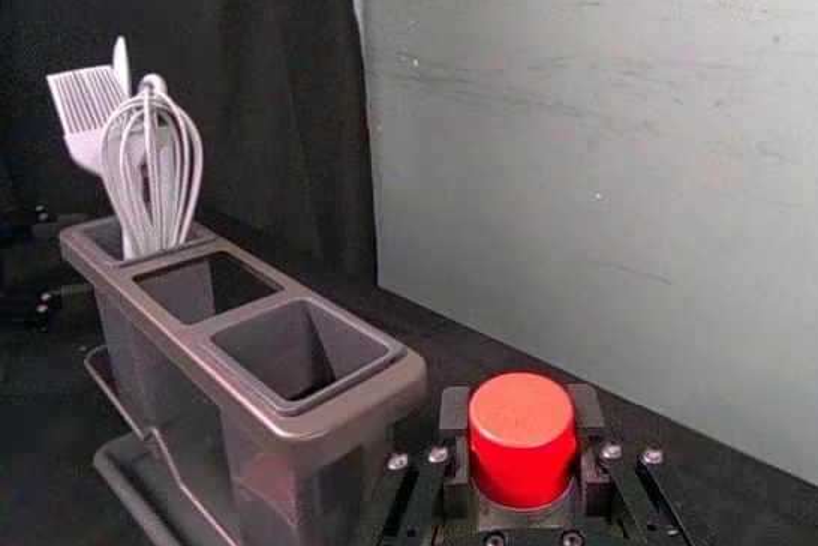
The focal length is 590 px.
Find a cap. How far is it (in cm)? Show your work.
Location: (520, 413)
Endpoints: (522, 374), (522, 507)
Apparent span = 507 - 374 = 133 px
Physical span ≈ 3.0 cm
Distance from the camera = focal length × physical span / apparent span = 590 × 3.0 / 133 = 13.3 cm
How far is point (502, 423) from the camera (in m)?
0.138
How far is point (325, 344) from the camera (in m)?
0.252
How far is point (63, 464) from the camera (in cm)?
37.2
